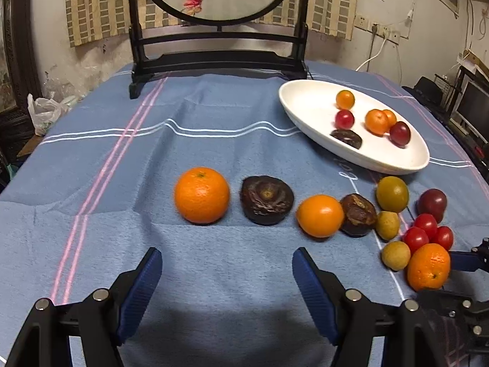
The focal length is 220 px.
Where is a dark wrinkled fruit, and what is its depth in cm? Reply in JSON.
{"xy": [268, 198], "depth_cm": 17.4}
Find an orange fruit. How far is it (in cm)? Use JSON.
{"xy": [200, 191], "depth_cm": 16.0}
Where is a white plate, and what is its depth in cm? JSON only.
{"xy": [309, 101], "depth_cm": 32.8}
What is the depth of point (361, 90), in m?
0.441
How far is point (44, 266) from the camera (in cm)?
13.8
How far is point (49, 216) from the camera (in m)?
0.173
